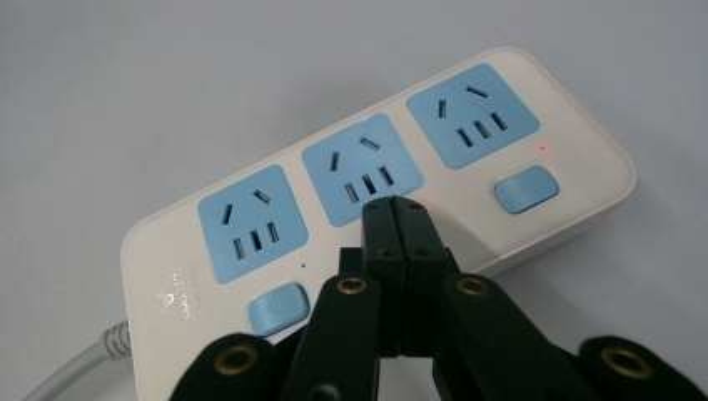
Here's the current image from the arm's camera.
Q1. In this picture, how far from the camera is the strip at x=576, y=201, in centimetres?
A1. ~10.8 cm

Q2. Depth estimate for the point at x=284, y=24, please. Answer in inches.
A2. ~8.0 in

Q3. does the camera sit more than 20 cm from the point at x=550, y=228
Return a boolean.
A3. false

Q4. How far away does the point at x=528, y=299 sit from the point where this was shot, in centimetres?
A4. ~12.4 cm

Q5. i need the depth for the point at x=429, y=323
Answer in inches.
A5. ~3.0 in

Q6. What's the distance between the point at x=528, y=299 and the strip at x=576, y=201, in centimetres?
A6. ~3.8 cm

